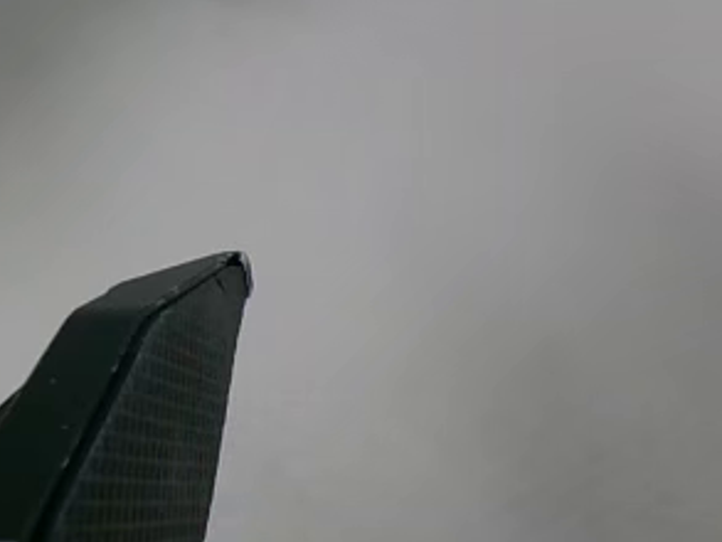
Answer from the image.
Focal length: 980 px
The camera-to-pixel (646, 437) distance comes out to 22.7 cm.
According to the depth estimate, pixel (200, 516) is 9.2 cm from the camera.
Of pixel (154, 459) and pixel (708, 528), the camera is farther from pixel (708, 528).
